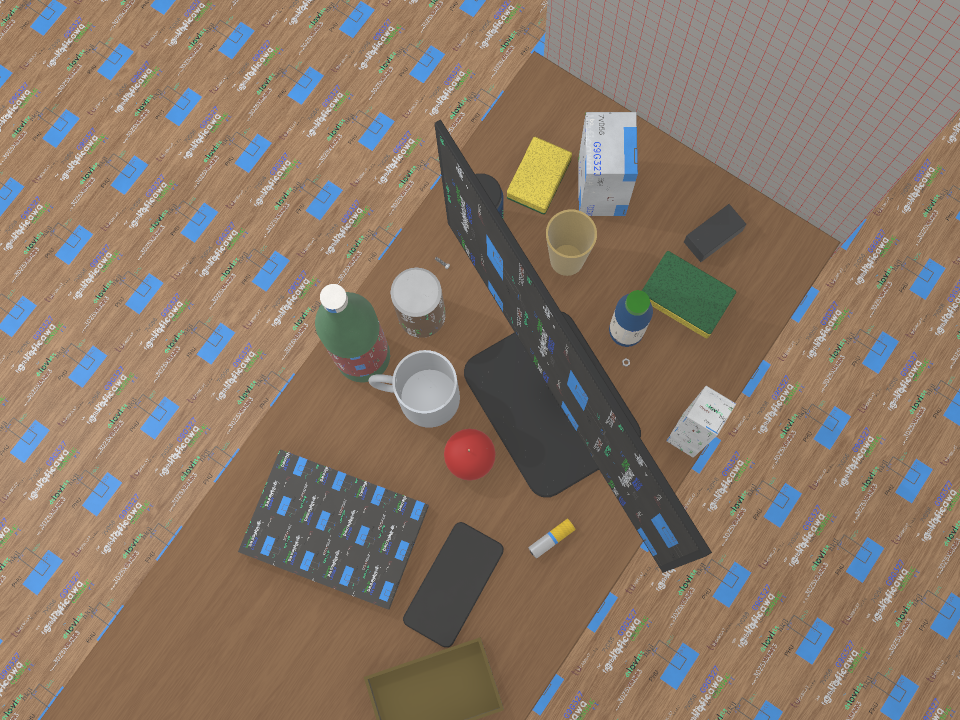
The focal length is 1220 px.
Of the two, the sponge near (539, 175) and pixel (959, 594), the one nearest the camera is the sponge near (539, 175).
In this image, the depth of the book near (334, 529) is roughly 1.61m.
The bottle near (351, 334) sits 1.46m from the camera.
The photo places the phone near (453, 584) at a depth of 1.60m.
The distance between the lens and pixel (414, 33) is 2.74m.
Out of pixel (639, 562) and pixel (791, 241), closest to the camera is pixel (791, 241).
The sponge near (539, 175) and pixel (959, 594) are 1.36m apart.
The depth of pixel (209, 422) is 2.55m.
